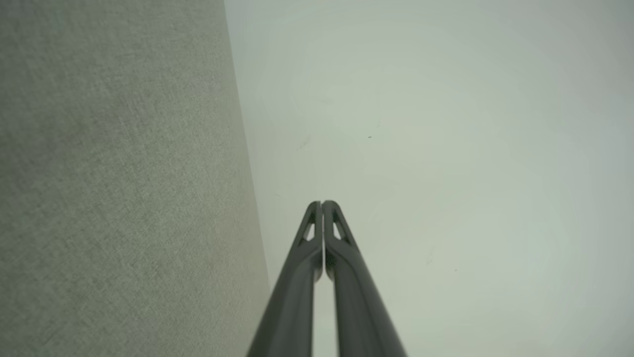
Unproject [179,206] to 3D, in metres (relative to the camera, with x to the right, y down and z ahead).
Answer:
(-0.108, 0.028, 0.187)

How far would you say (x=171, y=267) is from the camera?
0.18 meters

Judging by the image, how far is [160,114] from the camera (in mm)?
168

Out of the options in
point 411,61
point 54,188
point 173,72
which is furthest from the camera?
point 411,61

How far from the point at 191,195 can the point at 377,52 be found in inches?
17.25

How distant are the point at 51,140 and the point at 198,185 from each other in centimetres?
11.6

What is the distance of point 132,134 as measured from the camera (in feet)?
0.47

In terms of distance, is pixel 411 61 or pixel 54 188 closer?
pixel 54 188

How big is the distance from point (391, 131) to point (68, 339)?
55.0 cm

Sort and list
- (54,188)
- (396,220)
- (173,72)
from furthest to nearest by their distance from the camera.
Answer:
(396,220), (173,72), (54,188)

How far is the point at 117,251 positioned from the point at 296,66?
0.46 m

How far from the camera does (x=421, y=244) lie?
66.9 cm

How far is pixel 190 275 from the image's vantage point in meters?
0.20

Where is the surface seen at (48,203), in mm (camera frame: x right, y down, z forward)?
(-118, 15, 101)

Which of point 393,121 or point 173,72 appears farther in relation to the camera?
point 393,121

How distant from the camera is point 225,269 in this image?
0.26 meters

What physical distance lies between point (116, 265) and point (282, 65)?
465 millimetres

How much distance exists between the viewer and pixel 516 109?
0.49m

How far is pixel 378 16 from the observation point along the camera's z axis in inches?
17.83

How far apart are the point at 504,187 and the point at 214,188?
0.63 metres

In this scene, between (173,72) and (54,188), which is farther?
(173,72)

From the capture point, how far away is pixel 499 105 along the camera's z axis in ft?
1.61

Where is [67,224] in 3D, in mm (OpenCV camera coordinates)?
(-118, 25, 109)
